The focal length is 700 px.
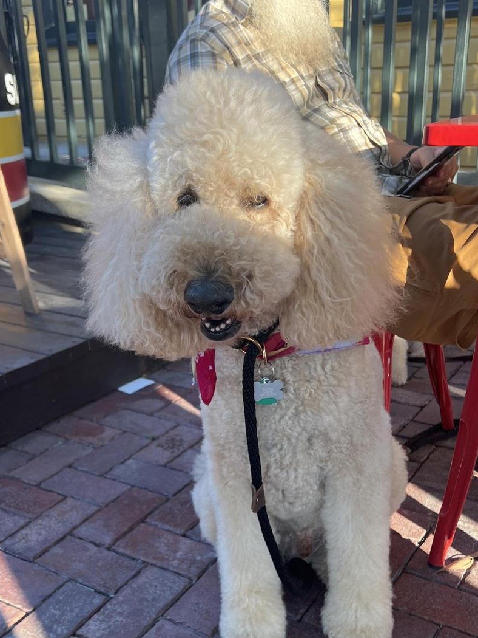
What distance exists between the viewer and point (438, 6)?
4455 mm

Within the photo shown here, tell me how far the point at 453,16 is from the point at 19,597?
5358 mm

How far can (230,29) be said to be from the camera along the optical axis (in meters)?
2.40

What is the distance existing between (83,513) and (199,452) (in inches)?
20.1

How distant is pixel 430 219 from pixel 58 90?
22.4 ft

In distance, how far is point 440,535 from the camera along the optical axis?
1963 millimetres

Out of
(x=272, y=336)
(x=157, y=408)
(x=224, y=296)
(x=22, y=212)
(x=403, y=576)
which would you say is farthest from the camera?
(x=22, y=212)

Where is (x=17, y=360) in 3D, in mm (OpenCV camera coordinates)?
(-897, 167, 2811)

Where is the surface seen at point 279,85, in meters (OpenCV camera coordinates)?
(0.09, -0.51, 1.59)

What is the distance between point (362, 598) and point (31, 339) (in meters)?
1.92

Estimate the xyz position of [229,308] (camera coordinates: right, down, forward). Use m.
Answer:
(-0.02, -0.02, 1.35)

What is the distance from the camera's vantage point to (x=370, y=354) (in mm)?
1728

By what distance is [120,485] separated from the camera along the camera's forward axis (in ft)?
8.09

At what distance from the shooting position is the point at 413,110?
13.0 feet

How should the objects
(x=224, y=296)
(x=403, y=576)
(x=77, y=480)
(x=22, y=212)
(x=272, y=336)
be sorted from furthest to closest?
(x=22, y=212) → (x=77, y=480) → (x=403, y=576) → (x=272, y=336) → (x=224, y=296)

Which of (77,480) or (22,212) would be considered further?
(22,212)

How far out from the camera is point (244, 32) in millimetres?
2438

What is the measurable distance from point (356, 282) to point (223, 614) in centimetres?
90

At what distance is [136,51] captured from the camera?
462 cm

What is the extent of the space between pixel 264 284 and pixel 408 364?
224cm

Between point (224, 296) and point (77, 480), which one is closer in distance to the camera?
point (224, 296)

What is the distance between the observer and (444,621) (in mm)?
1780

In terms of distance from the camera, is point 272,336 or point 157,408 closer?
point 272,336
